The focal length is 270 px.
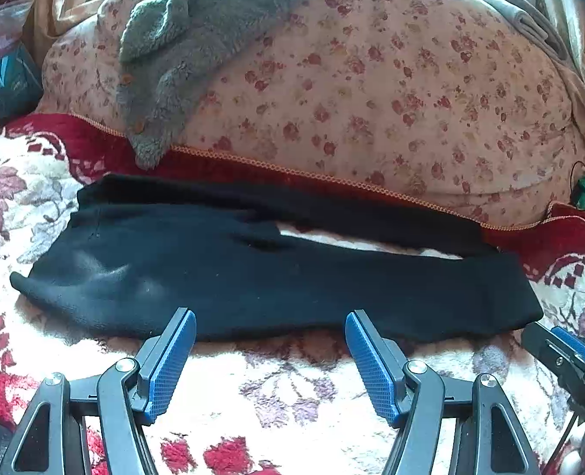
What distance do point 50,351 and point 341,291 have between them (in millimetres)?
265

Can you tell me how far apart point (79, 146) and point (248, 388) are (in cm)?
52.6

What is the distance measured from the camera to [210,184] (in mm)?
335

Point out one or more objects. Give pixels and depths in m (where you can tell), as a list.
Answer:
- black pants (273, 278): 0.228 m
- leg hem (524, 308)
- grey fleecy garment (186, 53): 0.352 m
- flowered blanket (281, 399): 0.159 m

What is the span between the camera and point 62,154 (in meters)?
0.34

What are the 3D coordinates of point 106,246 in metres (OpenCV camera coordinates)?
(-0.187, 0.007, 0.221)

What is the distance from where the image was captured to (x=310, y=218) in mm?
324

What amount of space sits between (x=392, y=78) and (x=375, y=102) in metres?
0.07

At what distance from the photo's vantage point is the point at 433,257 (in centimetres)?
28.9

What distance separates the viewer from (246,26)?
0.36 m

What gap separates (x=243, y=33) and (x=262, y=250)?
0.39m

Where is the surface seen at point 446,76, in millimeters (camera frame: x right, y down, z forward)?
(306, -313, 384)

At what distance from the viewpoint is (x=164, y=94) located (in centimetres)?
36.1

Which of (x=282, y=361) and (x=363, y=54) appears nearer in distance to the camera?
(x=282, y=361)

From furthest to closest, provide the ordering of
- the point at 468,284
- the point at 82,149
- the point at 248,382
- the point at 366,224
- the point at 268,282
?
1. the point at 82,149
2. the point at 366,224
3. the point at 468,284
4. the point at 268,282
5. the point at 248,382

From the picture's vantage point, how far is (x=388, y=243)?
32.8cm

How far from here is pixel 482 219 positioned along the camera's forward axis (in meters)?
0.43

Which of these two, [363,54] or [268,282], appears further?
[363,54]
